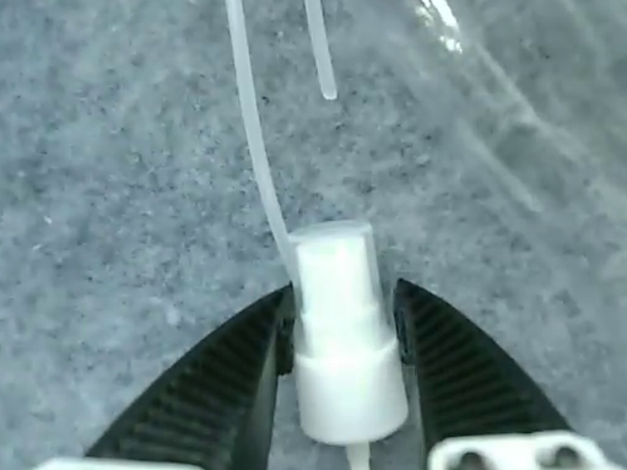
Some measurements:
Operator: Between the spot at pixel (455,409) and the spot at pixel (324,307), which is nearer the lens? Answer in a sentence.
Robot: Looking at the spot at pixel (324,307) and the spot at pixel (455,409), the camera sits closer to the spot at pixel (455,409).
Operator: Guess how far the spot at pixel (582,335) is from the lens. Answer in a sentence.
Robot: The picture puts the spot at pixel (582,335) at a depth of 11.3 cm.
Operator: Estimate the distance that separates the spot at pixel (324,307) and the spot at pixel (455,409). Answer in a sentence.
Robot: The straight-line distance between the spot at pixel (324,307) and the spot at pixel (455,409) is 3.3 cm.
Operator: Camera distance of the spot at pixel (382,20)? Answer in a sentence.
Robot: The z-distance from the camera to the spot at pixel (382,20) is 11.0 cm.
